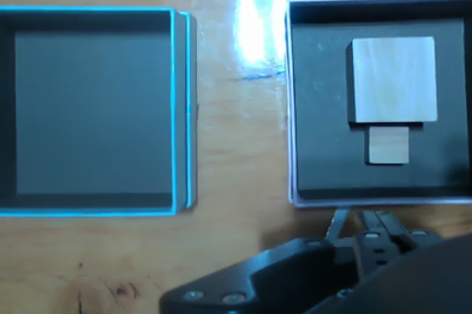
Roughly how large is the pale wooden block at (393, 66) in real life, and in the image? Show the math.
Physical size: about 5.9 cm
Edge pixels: (393, 37), (393, 121)
Apparent size = 121 - 37 = 84 px
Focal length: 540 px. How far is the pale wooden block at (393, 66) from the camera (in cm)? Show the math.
Depth = focal length * physical size / apparent size = 540 * 5.9 / 84 = 37.9 cm
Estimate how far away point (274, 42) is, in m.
0.452
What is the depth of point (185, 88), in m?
0.412
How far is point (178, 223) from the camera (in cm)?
45.3
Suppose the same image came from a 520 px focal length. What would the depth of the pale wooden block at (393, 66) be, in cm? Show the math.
Depth = focal length * physical size / apparent size = 520 * 5.9 / 84 = 36.5 cm
